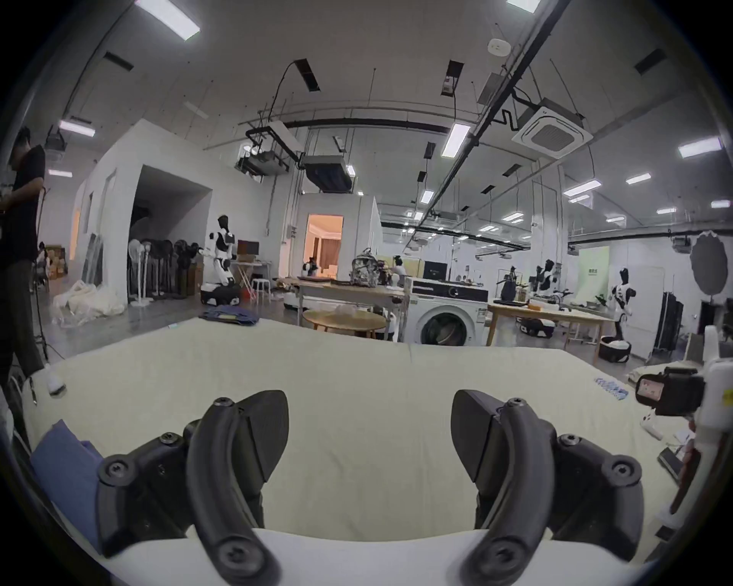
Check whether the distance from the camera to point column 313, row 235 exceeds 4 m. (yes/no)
yes

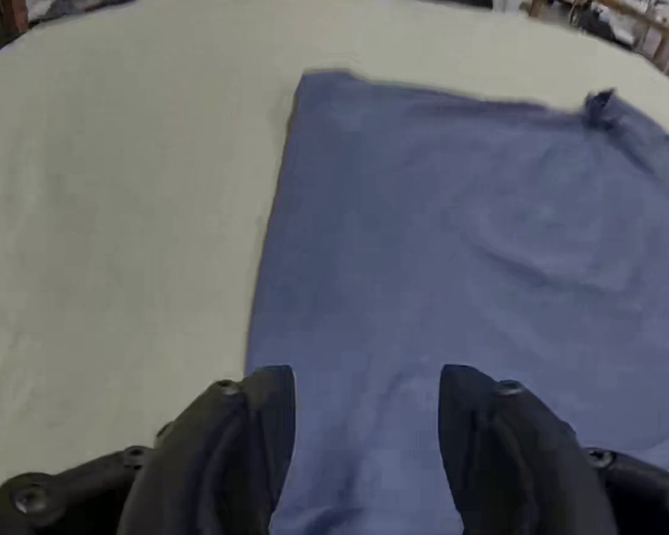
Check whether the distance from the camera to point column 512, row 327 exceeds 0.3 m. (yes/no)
no

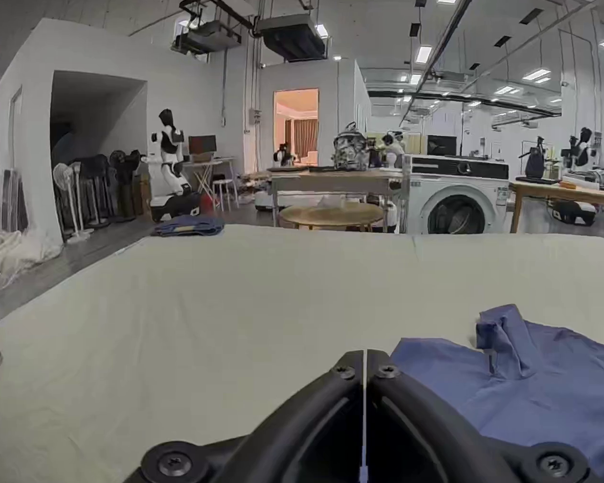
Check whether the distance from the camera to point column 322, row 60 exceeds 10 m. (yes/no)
no

